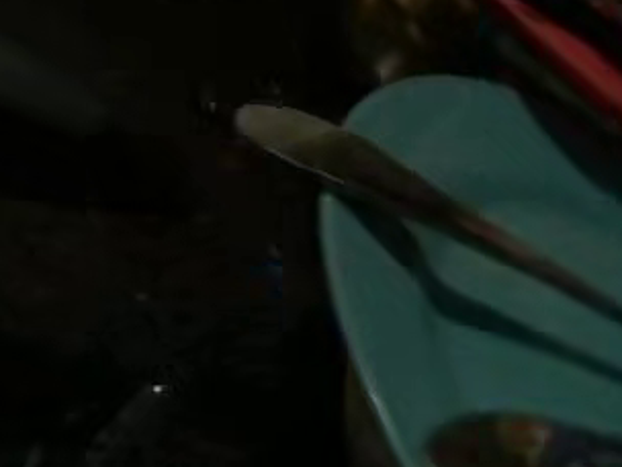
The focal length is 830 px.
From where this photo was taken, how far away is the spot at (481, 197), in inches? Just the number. 8.6
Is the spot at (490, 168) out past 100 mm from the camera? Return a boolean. true
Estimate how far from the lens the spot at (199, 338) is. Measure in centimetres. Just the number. 19.7
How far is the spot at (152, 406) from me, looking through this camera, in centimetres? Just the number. 10.1
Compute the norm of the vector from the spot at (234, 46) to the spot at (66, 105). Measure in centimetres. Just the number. 8.6
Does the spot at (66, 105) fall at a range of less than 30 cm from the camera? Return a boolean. true
